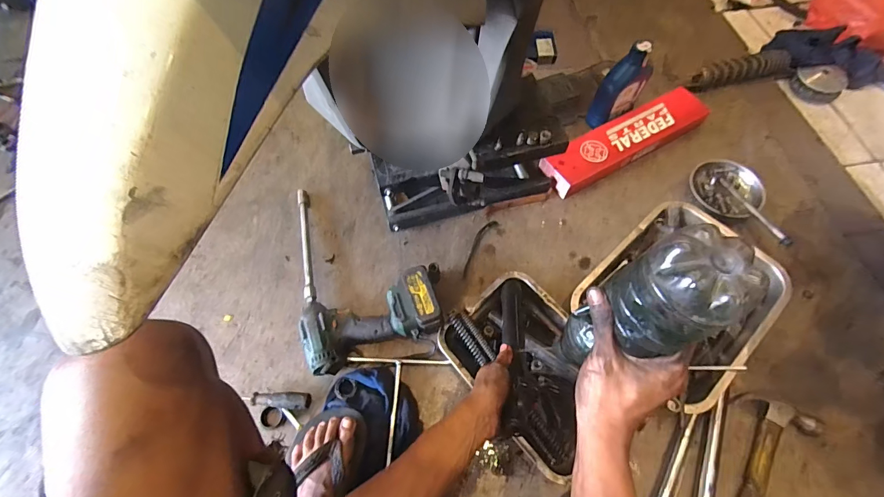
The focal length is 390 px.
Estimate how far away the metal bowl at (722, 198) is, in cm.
85.0
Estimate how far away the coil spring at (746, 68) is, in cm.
102.2
